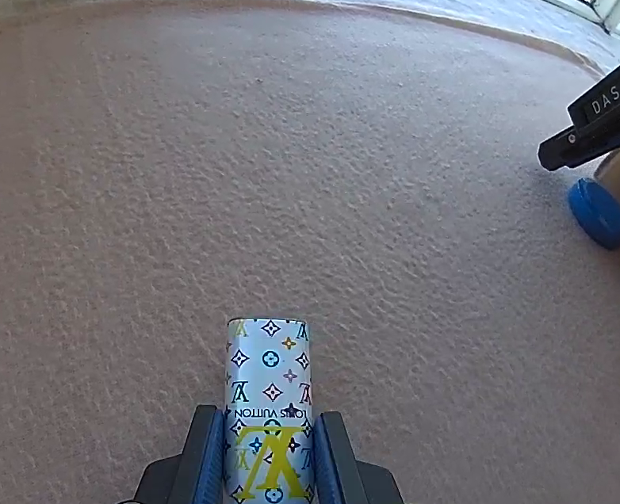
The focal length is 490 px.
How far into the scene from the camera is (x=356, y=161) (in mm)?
221

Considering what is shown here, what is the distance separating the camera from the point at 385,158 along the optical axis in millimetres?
230

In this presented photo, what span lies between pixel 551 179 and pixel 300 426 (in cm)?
24.8

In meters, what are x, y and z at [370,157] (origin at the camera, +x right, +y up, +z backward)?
(0.029, 0.045, -0.227)

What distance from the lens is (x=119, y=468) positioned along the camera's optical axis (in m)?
0.114

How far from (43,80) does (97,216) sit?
0.294 ft

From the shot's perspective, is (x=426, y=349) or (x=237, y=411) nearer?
(x=237, y=411)

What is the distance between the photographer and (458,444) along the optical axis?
15.3 cm

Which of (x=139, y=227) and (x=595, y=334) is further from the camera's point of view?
(x=595, y=334)

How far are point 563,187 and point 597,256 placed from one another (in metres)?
0.053

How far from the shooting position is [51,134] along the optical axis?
0.174 m

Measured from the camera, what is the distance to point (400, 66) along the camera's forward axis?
0.974 ft

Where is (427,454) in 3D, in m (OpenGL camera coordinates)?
(0.040, -0.065, -0.147)

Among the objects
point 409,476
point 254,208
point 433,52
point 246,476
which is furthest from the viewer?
point 433,52

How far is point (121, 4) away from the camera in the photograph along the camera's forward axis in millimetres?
248

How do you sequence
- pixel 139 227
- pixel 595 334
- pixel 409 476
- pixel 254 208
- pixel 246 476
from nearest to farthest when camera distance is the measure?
pixel 246 476 < pixel 409 476 < pixel 139 227 < pixel 254 208 < pixel 595 334

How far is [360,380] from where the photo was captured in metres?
0.155

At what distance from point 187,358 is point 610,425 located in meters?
0.186

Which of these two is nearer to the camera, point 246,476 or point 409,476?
point 246,476

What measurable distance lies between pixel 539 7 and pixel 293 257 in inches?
27.69

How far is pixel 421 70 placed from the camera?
0.305m

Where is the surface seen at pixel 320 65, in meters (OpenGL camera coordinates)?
(0.007, 0.107, -0.264)

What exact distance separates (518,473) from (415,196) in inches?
5.04
